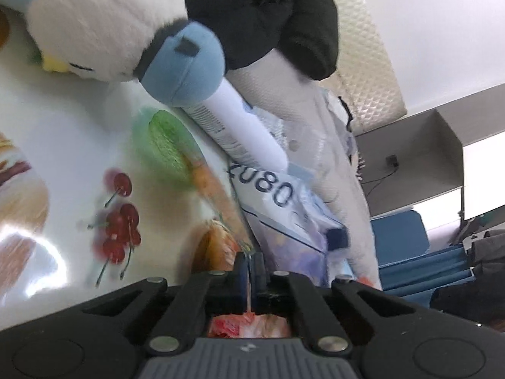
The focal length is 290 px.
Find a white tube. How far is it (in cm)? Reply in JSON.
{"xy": [223, 115], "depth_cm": 30.4}
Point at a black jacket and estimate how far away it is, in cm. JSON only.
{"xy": [261, 2], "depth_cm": 41.5}
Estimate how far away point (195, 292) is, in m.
0.087
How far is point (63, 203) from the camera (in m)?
0.157
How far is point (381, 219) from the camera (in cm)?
185.9
